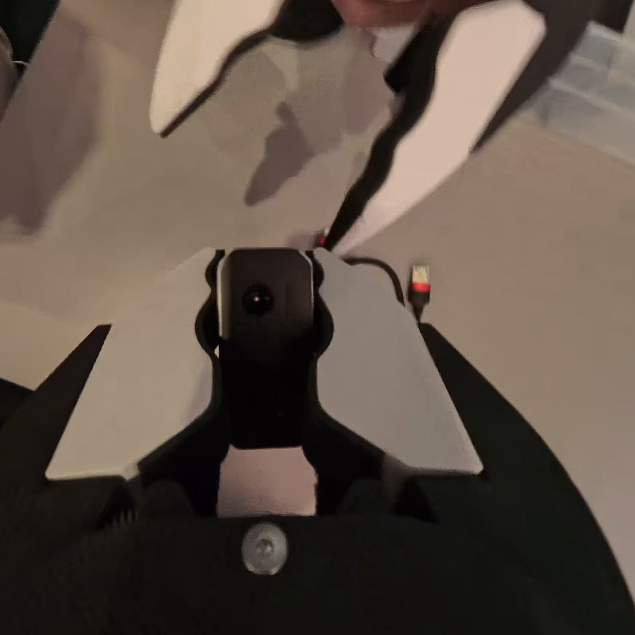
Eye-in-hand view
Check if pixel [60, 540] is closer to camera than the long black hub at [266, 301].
Yes.
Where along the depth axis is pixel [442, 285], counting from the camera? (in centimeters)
31.1 centimeters.
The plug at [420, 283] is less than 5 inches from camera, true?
No.
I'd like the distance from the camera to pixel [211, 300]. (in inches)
3.9 inches.
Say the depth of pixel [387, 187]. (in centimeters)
12.8 centimeters.
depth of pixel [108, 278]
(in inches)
10.3 inches.
